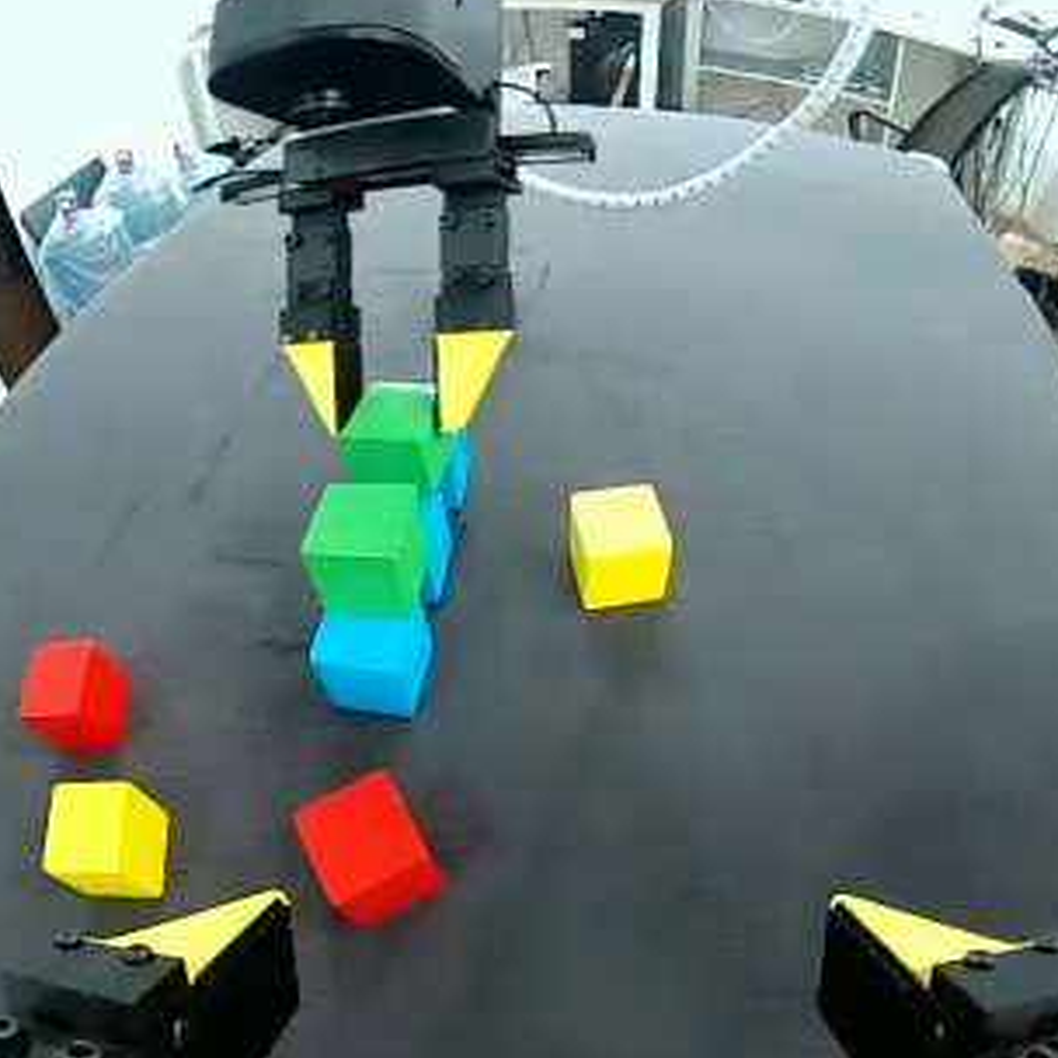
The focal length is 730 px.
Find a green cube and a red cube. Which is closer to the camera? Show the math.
Green cube: at (363, 544), depth ≈ 20.7 cm
Red cube: at (370, 857), depth ≈ 18.6 cm
Compare the depths: 18.6 < 20.7
Closer to the camera: red cube
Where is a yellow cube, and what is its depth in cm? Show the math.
Pixel: (617, 534)
Edge pixels: (615, 488), (629, 605)
Apparent size = sqrt((629 - 615)^2 + (605 - 488)^2) = 118 px
Real size ≈ 4.2 cm
Depth = focal length * real size / apparent size = 730 * 4.2 / 118 = 26.0 cm
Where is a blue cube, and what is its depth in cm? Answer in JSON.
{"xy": [370, 659], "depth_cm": 21.9}
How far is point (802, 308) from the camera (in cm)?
38.4
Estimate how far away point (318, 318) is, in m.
0.23
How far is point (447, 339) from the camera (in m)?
0.22
